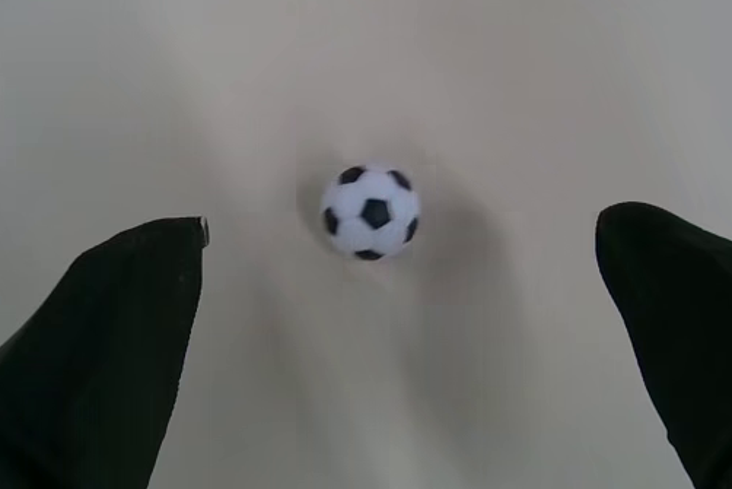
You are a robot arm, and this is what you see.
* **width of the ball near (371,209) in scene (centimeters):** 2.1
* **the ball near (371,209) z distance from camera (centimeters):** 11.9
